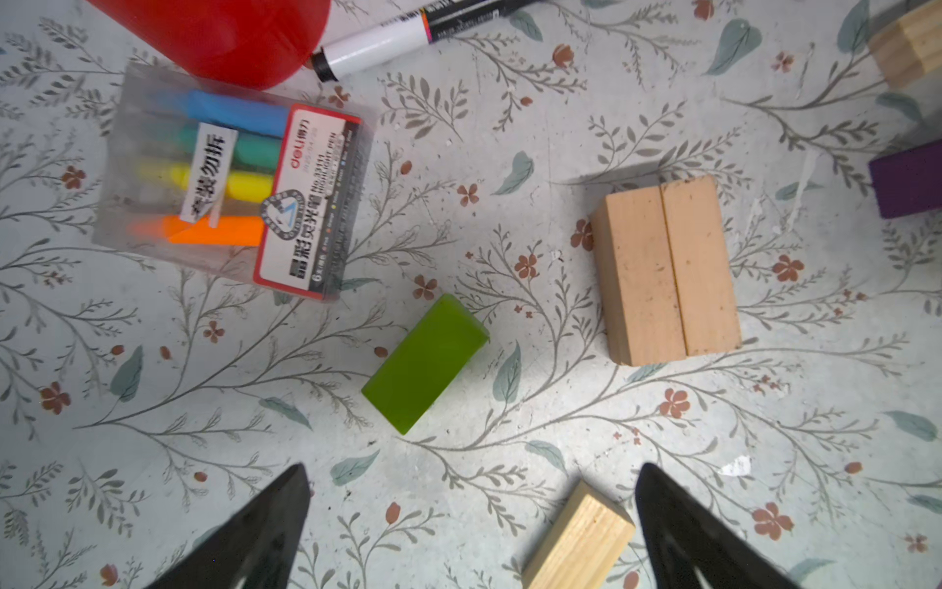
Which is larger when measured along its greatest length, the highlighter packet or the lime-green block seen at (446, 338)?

highlighter packet

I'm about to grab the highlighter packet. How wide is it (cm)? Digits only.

9.5

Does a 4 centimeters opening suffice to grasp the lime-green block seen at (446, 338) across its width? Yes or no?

yes

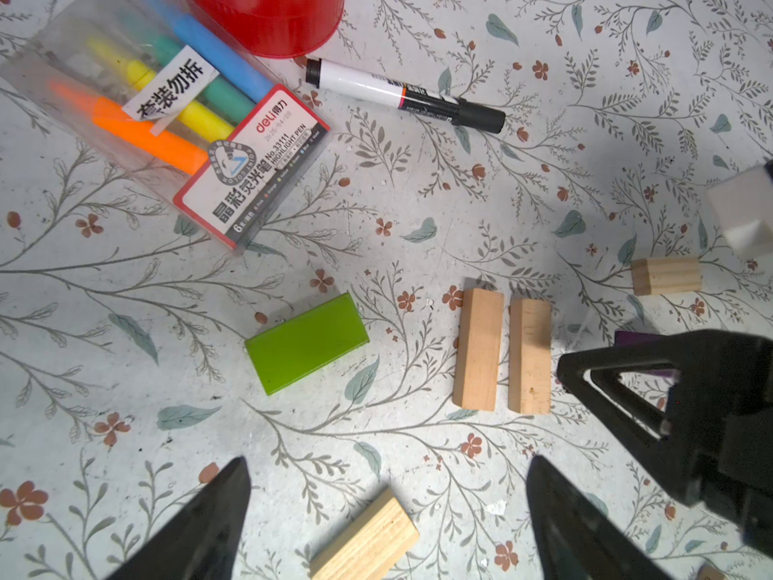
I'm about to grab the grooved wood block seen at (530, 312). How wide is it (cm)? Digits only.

2.8

